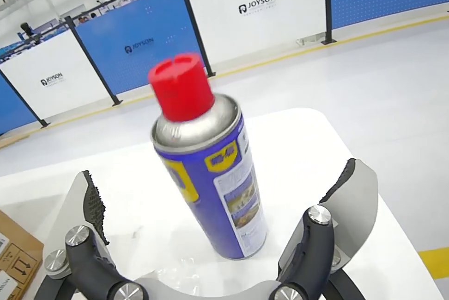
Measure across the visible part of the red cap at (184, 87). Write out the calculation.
Real span ≈ 3.3 cm
Endpoints: (157, 99), (206, 78)
Apparent span = √((206 − 157)² + (99 − 78)²) = 53 px
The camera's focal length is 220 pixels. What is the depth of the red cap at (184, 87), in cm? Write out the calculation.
Depth = focal length × real span ÷ apparent span = 220 × 3.3 ÷ 53 = 13.7 cm
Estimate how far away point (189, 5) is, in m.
2.382
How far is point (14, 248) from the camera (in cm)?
28.1
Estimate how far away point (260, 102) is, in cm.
188.2
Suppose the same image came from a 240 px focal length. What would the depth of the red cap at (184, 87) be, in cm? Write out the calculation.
Depth = focal length × real span ÷ apparent span = 240 × 3.3 ÷ 53 = 14.9 cm
